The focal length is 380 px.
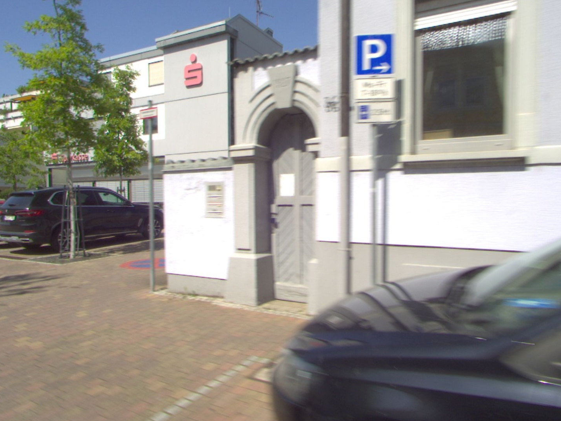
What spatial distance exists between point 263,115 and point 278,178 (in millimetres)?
886

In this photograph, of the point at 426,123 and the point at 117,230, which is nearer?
the point at 426,123

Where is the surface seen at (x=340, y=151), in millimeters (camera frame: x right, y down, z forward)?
(705, -653, 4399)

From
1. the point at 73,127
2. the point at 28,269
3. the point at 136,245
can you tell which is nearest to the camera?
the point at 28,269

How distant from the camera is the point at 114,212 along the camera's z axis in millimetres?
12324

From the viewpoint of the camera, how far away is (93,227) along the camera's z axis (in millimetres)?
11725

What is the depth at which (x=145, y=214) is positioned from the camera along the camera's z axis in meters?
13.2

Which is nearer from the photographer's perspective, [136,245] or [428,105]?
[428,105]

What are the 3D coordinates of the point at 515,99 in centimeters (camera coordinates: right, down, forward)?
(238, -108, 374)

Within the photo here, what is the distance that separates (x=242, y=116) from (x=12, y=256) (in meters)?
8.06

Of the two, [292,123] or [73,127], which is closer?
[292,123]

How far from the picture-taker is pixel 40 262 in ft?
29.5

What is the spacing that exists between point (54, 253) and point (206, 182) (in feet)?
22.0

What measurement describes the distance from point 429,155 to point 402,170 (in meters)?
0.36

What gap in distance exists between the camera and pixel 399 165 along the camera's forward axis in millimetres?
4156

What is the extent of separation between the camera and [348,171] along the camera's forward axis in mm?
4357

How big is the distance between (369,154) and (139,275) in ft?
16.2

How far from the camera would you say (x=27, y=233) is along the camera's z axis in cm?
1034

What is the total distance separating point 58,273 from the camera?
25.0 feet

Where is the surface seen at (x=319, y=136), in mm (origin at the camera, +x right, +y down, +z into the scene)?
(487, -864, 4652)

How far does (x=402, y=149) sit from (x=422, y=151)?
285 millimetres

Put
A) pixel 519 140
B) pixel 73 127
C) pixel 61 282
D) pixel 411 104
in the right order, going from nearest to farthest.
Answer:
pixel 519 140 → pixel 411 104 → pixel 61 282 → pixel 73 127

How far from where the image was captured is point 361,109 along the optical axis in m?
3.97
